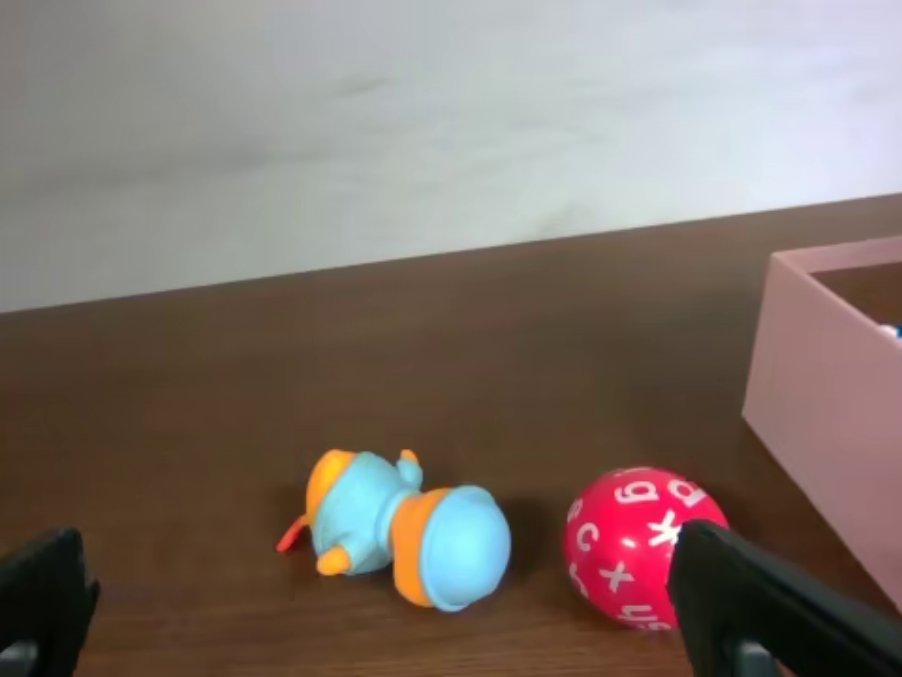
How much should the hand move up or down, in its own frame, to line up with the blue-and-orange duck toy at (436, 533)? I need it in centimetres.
down by 11.1 centimetres

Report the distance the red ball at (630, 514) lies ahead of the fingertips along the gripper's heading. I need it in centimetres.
about 11.3 centimetres

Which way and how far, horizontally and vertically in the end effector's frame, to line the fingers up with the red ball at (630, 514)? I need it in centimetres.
right by 9.5 centimetres / down by 9.3 centimetres

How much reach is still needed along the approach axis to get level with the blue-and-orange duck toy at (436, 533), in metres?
about 0.121 metres

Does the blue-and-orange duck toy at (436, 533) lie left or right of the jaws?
right

